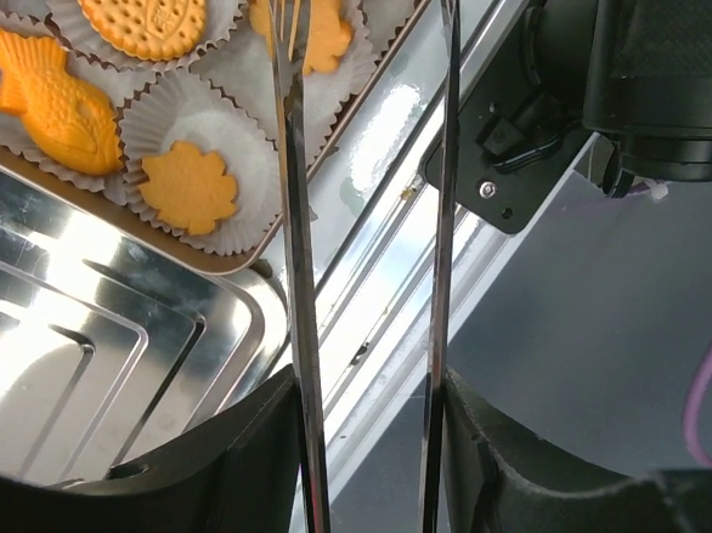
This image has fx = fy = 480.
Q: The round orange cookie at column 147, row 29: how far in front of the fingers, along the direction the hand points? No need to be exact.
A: Something like 13 cm.
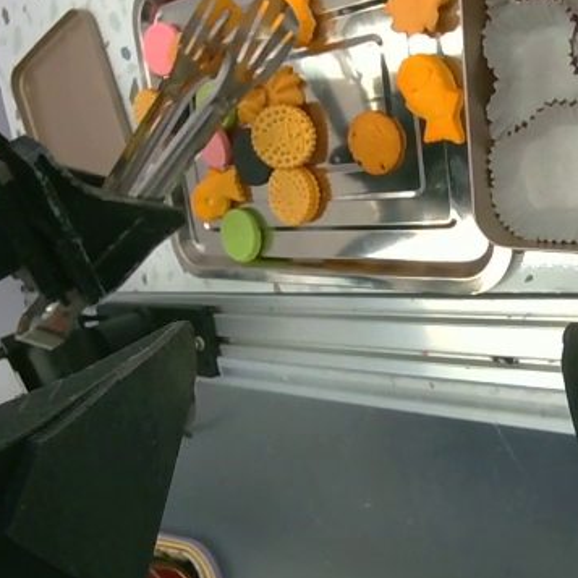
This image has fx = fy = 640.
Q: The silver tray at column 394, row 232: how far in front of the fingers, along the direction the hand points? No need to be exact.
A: Something like 22 cm.
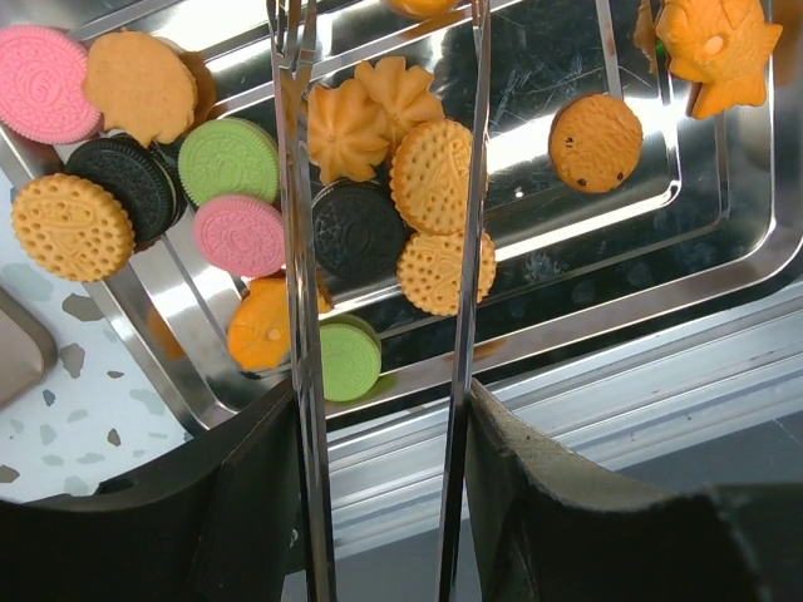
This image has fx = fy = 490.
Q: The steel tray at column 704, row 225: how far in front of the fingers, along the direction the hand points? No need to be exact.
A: Something like 11 cm.
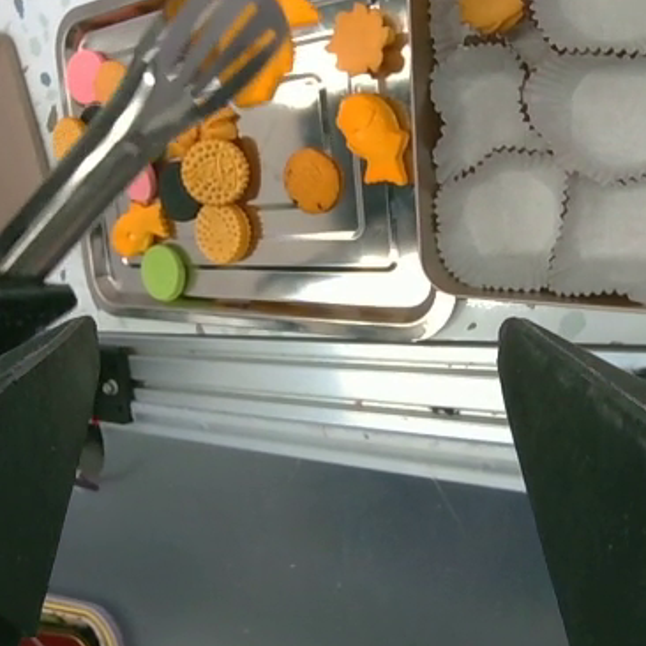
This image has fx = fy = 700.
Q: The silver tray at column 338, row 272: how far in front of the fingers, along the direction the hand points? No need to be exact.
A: Something like 21 cm.
